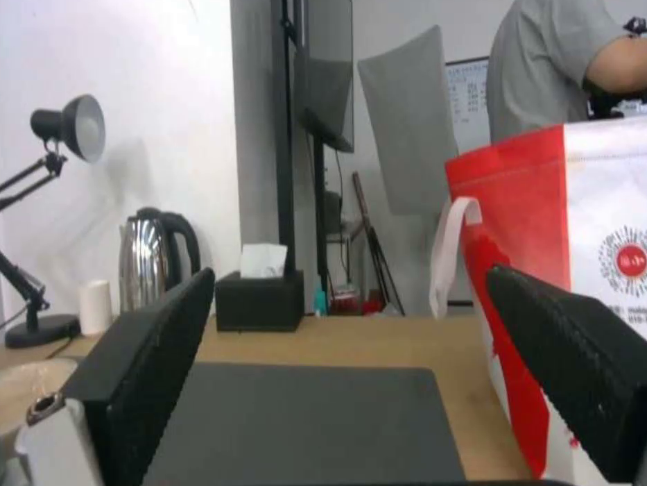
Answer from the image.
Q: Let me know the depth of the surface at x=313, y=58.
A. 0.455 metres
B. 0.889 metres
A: B
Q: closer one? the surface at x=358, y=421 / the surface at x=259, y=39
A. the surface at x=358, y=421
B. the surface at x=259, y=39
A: A
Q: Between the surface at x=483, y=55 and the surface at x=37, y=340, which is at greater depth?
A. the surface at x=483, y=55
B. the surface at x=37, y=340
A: A
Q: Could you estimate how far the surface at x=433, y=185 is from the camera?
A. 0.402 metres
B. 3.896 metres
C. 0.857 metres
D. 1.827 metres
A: D
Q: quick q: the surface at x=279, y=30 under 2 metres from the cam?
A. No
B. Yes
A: B
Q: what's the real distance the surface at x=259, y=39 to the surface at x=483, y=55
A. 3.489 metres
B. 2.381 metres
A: B
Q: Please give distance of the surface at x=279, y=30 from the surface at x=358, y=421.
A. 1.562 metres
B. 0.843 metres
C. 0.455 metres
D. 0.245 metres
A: B
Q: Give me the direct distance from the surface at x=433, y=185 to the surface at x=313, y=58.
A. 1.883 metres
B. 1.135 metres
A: B
